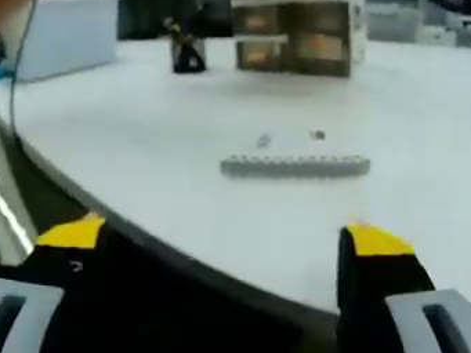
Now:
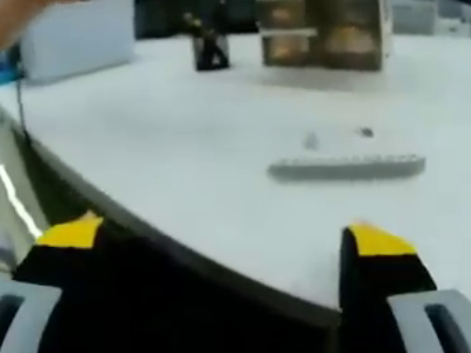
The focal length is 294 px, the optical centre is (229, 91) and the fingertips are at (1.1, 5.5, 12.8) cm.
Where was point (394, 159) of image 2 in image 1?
[338, 160]
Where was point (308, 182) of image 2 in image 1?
[257, 179]
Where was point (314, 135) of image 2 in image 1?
[268, 136]
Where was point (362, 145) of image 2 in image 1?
[312, 147]
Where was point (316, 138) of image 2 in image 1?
[270, 139]
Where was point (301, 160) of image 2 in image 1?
[249, 158]
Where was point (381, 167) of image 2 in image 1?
[326, 167]
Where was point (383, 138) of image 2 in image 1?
[333, 141]
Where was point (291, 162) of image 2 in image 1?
[241, 159]
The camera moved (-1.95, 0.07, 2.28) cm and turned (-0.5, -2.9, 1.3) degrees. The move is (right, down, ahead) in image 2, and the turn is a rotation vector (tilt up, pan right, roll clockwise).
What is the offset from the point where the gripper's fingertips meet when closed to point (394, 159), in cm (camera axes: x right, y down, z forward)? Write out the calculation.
In image 1: (338, 160)
Lens distortion: too large to triangulate
Depth by eye ≈ 17.2 cm
Right of the camera ≈ 11.1 cm
Down from the camera ≈ 4.6 cm
Offset = (right, down, depth) - fingertips = (11.1, 4.6, 17.2) - (1.1, 5.5, 12.8) = (10.0, -0.9, 4.4) cm
Between the fingers? no
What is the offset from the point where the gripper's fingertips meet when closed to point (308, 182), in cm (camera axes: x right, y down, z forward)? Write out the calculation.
In image 1: (257, 179)
Lens distortion: too large to triangulate
Depth by eye ≈ 18.8 cm
Right of the camera ≈ 5.4 cm
Down from the camera ≈ 6.3 cm
Offset = (right, down, depth) - fingertips = (5.4, 6.3, 18.8) - (1.1, 5.5, 12.8) = (4.3, 0.8, 6.0) cm
Between the fingers? no
